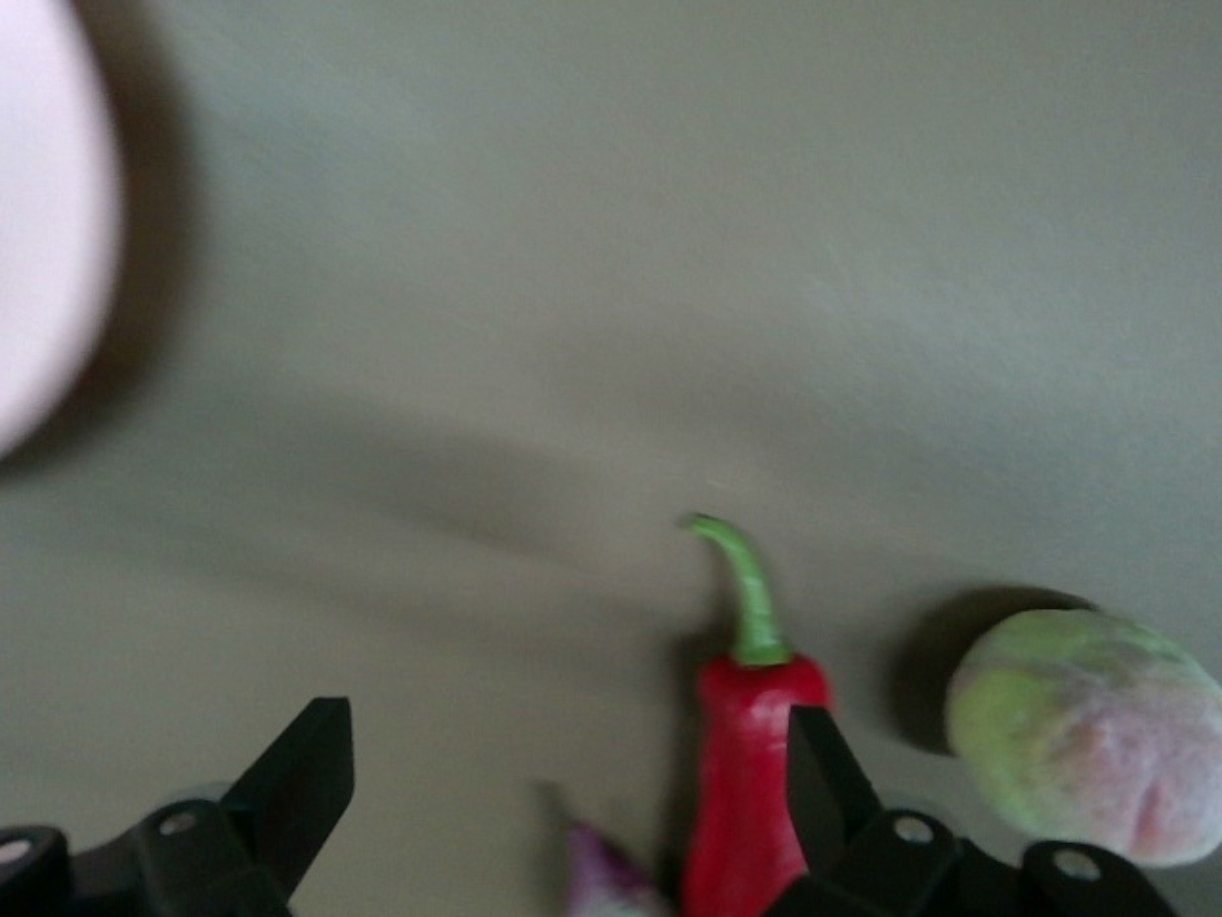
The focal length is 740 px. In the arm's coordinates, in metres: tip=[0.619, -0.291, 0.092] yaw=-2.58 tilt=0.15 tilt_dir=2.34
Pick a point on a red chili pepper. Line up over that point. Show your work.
Red chili pepper: pixel (745, 858)
Going straight down, the gripper lands at: (578, 588)
Error right in the picture: about 0.051 m
Error up in the picture: about -0.080 m
Picture right, in the arm's axes = (cos(yaw), sin(yaw)) = (cos(-2.58), sin(-2.58)) = (-0.846, -0.533)
Picture up, in the arm's axes = (-sin(yaw), cos(yaw)) = (0.533, -0.846)
Move = error right * picture right + error up * picture up = 0.051 * (-0.846, -0.533) + (-0.080) * (0.533, -0.846) = (-0.086, 0.040) m
Goal = tip + move = (0.619, -0.291) + (-0.086, 0.040) = (0.533, -0.251) m
Length of the move = sqrt((-0.086)^2 + 0.040^2) = 0.095 m
Lined up to begin with (within 0.02 m)? 0.095 >= 0.02, so no
